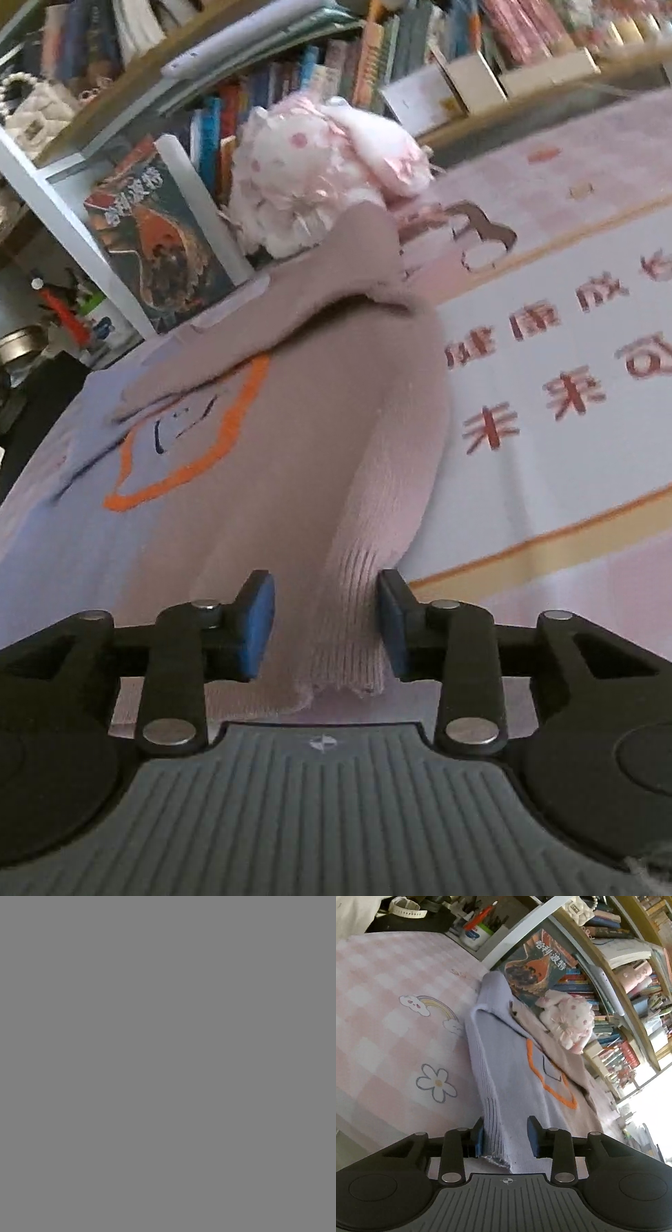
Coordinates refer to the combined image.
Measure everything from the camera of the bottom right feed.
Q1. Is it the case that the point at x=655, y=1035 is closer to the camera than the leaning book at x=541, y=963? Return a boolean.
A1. False

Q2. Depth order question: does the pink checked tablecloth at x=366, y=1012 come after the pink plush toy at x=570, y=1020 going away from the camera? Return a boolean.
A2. False

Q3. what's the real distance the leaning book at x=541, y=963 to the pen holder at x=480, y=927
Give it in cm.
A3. 25.8

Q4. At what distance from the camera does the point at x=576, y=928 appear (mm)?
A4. 500

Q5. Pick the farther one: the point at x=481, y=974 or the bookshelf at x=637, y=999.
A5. bookshelf at x=637, y=999

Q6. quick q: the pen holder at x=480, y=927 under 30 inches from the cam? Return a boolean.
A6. True

